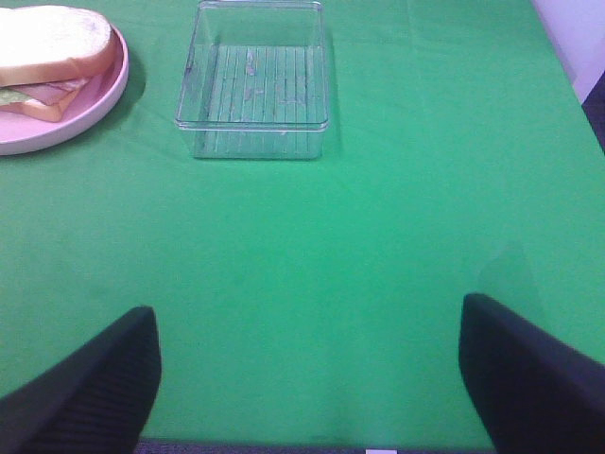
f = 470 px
Out of the surface at (578, 73) and the sandwich at (52, 53), which is closer in? Tell me briefly.
Closer: the sandwich at (52, 53)

Is the surface at (364, 109) more distant from the camera than 970 millimetres? Write 1 for yes and 0 for no.
0

Based on this photo, what's the distance between the sandwich at (52, 53) and the surface at (598, 414) in millimeters? Tell me briefly.
roughly 499 millimetres

100 millimetres — is the surface at (598, 414) closer than that to the camera? Write 1 for yes and 0 for no.
1

Could you work out the distance between the surface at (578, 73) and the surface at (274, 303) in millimeters? Tell me briefly.
That's roughly 526 millimetres.

For this image, is the surface at (29, 91) less than 900 millimetres away from the camera? Write 1 for yes and 0 for no.
1

Which is nearer to the camera, would you say: the surface at (274, 303) or the surface at (568, 112)? Tell me briefly.
The surface at (274, 303) sits closer.

